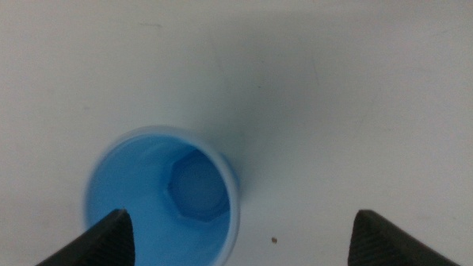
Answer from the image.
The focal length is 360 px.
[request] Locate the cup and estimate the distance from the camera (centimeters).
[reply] (166, 208), 23 centimeters
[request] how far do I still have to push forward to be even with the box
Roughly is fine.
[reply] No box in this image
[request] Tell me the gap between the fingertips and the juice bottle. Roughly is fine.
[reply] Not in this picture
